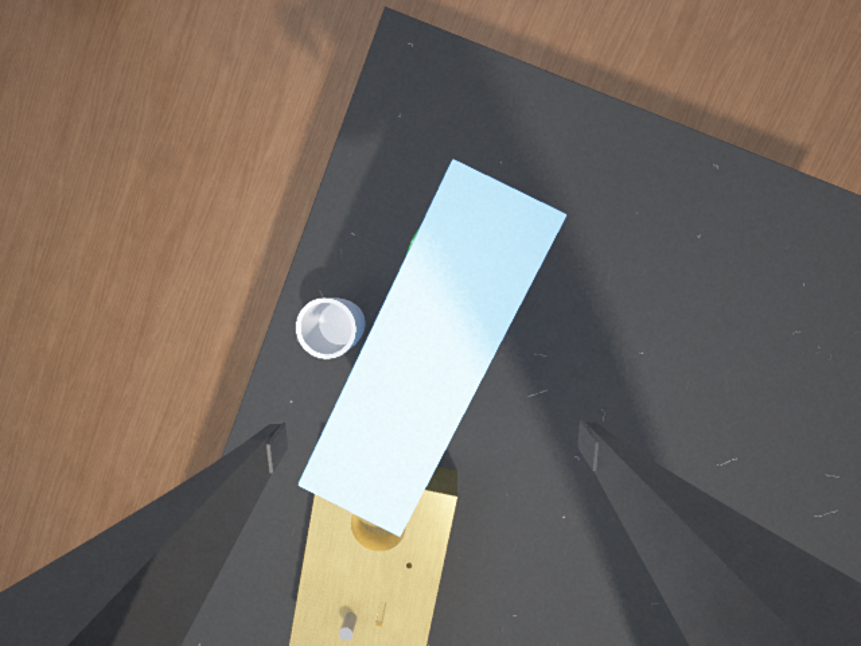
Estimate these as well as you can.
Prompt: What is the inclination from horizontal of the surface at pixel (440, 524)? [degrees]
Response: 0 deg

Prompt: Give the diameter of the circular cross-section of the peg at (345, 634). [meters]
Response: 0.013 metres

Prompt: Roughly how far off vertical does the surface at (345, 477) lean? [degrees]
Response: 90 deg

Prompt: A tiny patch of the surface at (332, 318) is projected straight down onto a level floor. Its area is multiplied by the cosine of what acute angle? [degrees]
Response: 0 deg

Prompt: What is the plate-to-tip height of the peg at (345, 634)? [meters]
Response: 0.017 metres

